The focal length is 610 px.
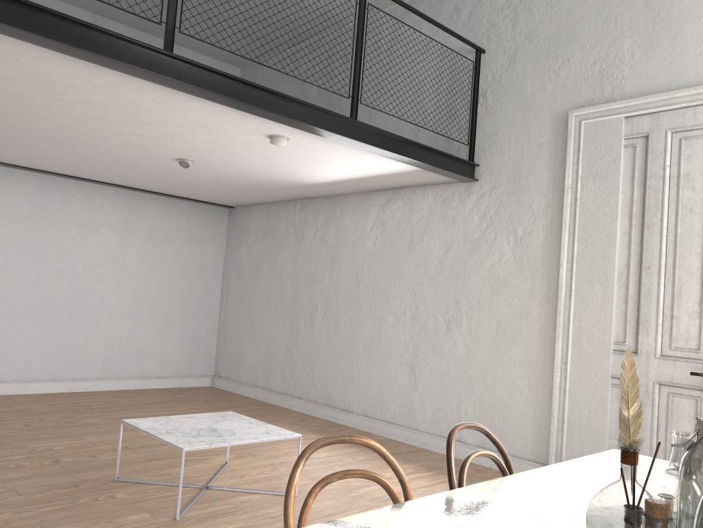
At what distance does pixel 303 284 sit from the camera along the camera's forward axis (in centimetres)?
712

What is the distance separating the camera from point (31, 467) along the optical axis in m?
4.12

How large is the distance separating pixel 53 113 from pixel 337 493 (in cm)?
333

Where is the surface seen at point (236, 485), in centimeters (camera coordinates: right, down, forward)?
(-77, 145, 408)

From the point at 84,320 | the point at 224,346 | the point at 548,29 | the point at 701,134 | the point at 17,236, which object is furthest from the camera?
the point at 224,346

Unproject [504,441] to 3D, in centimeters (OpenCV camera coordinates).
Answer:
(127, 141, 502)

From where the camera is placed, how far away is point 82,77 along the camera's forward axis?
140 inches

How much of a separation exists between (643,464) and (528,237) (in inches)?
119

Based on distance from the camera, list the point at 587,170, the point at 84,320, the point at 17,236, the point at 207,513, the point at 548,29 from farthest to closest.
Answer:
the point at 84,320 > the point at 17,236 > the point at 548,29 > the point at 587,170 > the point at 207,513

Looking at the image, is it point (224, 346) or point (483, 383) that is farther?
point (224, 346)

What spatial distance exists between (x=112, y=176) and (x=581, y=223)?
4.90m

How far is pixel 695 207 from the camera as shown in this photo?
417 centimetres

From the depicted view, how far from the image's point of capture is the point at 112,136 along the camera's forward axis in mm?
4906

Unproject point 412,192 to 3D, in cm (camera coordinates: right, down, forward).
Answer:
(61, -75, 601)

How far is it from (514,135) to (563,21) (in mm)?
975

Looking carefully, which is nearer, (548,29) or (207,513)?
(207,513)

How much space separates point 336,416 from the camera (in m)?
6.46

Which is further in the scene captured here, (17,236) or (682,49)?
(17,236)

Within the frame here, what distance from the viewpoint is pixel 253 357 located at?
771 centimetres

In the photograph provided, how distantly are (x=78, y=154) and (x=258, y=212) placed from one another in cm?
263

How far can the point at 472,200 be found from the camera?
5.48m

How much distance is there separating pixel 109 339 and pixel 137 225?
56.9 inches

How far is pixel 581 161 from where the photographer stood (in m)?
4.76
